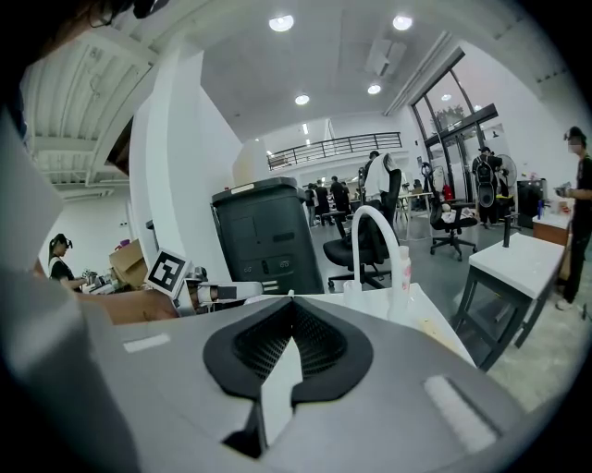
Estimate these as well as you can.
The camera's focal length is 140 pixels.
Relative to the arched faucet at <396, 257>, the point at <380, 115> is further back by 428.9 centimeters.
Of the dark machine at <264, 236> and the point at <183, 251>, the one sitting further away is the dark machine at <264, 236>.
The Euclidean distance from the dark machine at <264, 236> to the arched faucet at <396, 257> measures 67.8 centimeters.
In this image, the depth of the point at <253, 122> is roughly 486.7 centimeters.
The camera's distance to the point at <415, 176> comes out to 437.6 centimeters.
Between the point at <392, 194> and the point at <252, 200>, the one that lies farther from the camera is the point at <392, 194>.
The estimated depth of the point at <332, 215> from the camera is 135.7 centimeters.
